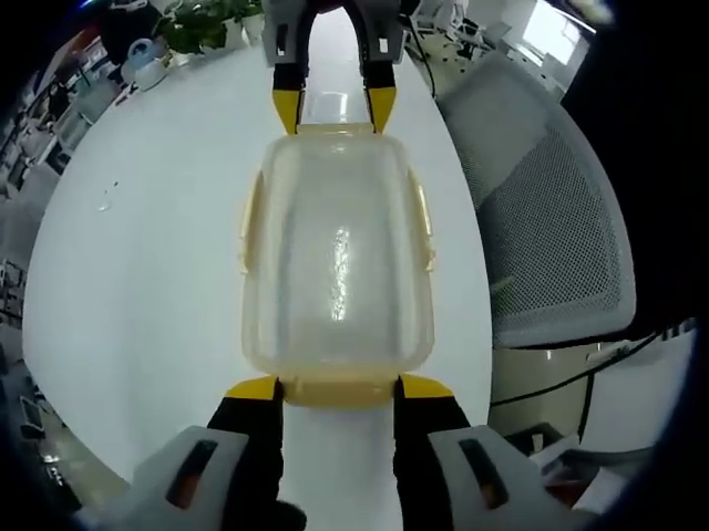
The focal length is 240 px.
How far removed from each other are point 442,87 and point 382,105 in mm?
325

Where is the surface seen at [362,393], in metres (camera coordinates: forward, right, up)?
(0.107, 0.007, -0.064)

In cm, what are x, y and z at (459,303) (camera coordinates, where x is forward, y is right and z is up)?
(22.3, 11.5, -3.8)

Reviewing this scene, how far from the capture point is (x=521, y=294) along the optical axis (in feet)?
0.69

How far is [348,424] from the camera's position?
0.18 metres

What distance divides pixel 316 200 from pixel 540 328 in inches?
9.81

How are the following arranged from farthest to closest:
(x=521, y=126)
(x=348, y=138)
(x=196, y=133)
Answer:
(x=196, y=133), (x=521, y=126), (x=348, y=138)

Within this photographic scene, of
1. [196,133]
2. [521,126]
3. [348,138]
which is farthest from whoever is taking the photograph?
[196,133]

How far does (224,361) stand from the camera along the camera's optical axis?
0.19 m

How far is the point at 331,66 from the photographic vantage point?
36.2cm

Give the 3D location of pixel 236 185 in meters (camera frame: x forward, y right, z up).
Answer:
(0.252, -0.136, 0.101)

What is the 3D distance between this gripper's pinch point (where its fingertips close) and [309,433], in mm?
120

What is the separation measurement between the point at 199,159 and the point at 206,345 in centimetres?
25.6

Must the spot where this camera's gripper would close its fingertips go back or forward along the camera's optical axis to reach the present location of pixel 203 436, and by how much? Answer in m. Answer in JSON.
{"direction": "back", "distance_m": 0.076}

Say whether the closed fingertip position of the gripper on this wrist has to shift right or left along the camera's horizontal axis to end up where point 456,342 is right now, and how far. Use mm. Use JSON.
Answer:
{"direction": "right", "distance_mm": 112}

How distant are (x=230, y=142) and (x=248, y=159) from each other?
0.193ft

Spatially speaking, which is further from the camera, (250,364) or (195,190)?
(195,190)

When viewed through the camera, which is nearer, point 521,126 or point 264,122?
point 521,126

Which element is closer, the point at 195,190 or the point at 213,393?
the point at 213,393

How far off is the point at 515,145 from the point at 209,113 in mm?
499

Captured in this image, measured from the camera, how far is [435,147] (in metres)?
0.29

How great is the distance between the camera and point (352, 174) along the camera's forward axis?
18.5 centimetres

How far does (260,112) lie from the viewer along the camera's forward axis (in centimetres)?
29.9

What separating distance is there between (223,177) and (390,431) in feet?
1.13

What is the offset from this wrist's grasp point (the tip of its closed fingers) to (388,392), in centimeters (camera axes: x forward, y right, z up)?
(-1.8, 2.3, -1.3)

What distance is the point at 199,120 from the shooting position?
296mm

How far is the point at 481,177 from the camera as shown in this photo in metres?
0.29
